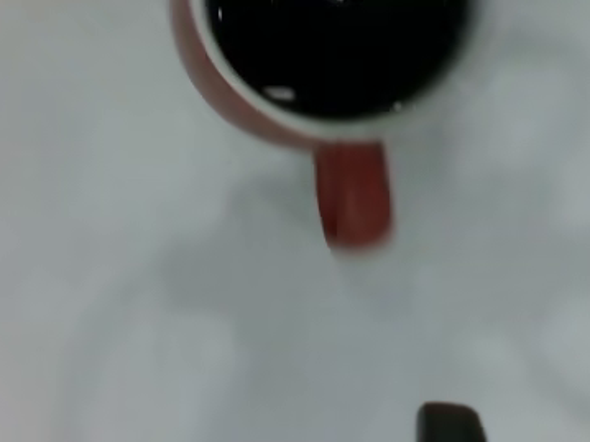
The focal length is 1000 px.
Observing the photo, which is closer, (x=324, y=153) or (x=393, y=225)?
(x=324, y=153)

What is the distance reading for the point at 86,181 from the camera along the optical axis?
0.363 m

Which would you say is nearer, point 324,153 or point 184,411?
point 324,153

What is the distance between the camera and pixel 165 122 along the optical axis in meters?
0.362

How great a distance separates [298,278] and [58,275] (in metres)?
0.087

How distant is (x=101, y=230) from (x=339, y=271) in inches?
3.51

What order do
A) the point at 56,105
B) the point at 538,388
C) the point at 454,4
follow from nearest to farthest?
the point at 454,4, the point at 56,105, the point at 538,388

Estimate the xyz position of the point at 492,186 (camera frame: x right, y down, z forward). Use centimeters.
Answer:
(7.5, -1.3, 37.9)

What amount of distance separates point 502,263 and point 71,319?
0.163m

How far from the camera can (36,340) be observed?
36.9cm

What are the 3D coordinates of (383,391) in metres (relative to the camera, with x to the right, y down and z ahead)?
(0.034, 0.066, 0.387)

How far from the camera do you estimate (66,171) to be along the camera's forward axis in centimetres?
36.1

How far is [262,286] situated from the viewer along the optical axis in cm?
37.5

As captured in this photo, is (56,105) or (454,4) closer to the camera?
(454,4)

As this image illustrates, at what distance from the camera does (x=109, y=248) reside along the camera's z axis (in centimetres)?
36.7

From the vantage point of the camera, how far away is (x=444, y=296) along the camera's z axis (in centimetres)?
38.4

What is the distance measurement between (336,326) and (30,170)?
0.126m

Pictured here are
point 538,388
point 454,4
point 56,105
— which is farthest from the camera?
point 538,388

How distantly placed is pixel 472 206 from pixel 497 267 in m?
0.026

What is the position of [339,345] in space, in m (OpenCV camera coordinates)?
(0.017, 0.048, 0.382)

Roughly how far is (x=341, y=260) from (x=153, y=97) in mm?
92

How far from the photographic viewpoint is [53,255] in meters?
0.365

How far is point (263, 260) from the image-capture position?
14.72 inches
